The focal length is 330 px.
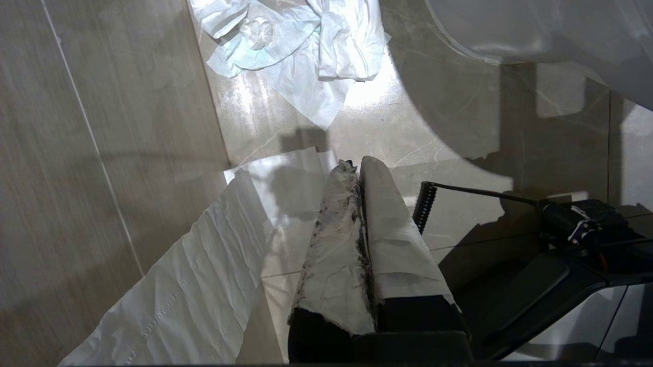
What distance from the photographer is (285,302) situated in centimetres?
68.7

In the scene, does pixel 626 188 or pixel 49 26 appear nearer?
pixel 49 26

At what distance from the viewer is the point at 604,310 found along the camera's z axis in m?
0.346

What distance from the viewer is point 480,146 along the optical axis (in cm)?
57.9

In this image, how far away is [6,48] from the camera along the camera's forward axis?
0.708 feet

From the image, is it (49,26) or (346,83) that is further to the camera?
(346,83)

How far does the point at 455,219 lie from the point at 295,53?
0.410 metres

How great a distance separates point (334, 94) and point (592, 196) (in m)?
0.496

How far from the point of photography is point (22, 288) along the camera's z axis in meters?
0.202

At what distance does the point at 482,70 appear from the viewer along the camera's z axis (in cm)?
54.8

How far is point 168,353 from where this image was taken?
180mm

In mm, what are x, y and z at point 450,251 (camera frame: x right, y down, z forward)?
(239, 131, 632)

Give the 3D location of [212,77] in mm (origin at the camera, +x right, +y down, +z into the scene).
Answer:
(-193, -180, 566)

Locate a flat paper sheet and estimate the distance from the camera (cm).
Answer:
(193, 286), 23.3 cm

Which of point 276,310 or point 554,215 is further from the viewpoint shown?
point 276,310

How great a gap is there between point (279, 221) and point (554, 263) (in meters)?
0.438

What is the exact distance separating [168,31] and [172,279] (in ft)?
1.237

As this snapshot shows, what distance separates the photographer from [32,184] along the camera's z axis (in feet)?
0.715
